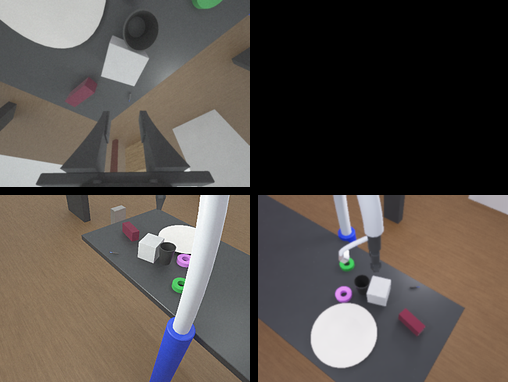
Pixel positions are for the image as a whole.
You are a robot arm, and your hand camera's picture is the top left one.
The distance from the camera to the block at (x=82, y=92) comes out to 31 centimeters.
The 3D distance between the box at (x=123, y=62) and the spot at pixel (x=240, y=2) comes to 30 centimeters.
When the spot at pixel (x=124, y=118) and the box at (x=123, y=62) are compared by camera distance, the farther is the spot at pixel (x=124, y=118).
From the look of it, the spot at pixel (x=242, y=100) is 156 centimeters from the camera.
In the comparison between the spot at pixel (x=240, y=2) and the spot at pixel (x=139, y=146), the closer to the camera is the spot at pixel (x=240, y=2).
For the spot at pixel (x=230, y=25) versus the spot at pixel (x=140, y=48), the deeper object is the spot at pixel (x=230, y=25).
